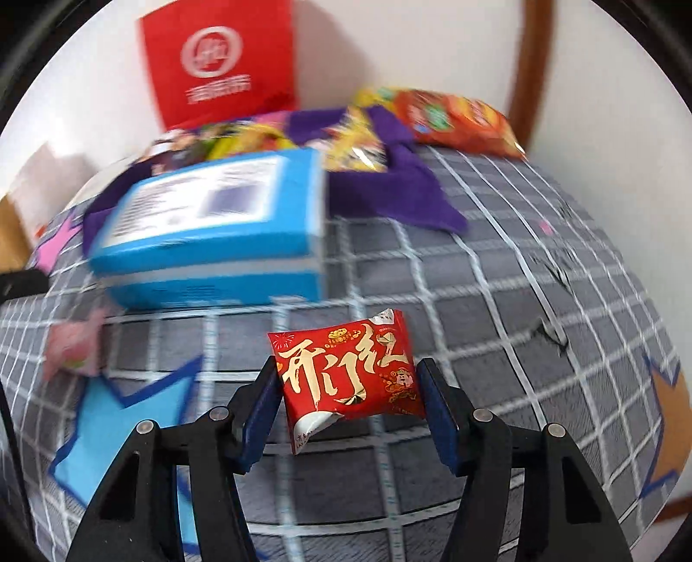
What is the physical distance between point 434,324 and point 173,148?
293 millimetres

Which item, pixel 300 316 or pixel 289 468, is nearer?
pixel 289 468

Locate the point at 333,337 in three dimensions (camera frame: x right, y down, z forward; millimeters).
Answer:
(-7, 18, 110)

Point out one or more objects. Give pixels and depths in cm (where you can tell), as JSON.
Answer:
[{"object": "orange star", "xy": [670, 427]}, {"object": "small red snack packet", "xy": [346, 376], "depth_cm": 9.8}, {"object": "orange snack bag", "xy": [454, 118], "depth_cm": 27.6}]

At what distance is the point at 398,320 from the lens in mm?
121

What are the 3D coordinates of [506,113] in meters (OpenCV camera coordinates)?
(0.362, -0.421, 0.433)

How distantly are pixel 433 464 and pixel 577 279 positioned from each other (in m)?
0.192

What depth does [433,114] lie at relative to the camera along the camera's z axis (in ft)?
0.900

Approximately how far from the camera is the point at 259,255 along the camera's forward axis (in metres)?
0.118

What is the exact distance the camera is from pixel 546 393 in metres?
0.113

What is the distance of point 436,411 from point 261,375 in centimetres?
6.8

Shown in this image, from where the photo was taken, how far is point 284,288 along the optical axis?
0.455ft

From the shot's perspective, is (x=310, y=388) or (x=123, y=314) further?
(x=123, y=314)

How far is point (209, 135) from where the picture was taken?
21.1 centimetres

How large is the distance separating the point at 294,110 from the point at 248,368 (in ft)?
1.232

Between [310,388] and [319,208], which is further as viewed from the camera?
[319,208]

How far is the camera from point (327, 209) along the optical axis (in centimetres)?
20.0

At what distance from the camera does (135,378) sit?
0.388 ft
